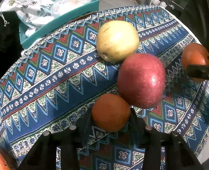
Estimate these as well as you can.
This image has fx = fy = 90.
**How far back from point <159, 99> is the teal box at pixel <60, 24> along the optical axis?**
16.8cm

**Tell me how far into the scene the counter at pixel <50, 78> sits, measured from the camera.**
14.3cm

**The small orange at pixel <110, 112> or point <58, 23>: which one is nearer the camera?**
the small orange at pixel <110, 112>

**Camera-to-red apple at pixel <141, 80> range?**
8.6cm

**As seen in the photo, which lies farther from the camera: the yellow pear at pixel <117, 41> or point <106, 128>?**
the yellow pear at pixel <117, 41>

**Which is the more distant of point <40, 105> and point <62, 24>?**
point <62, 24>

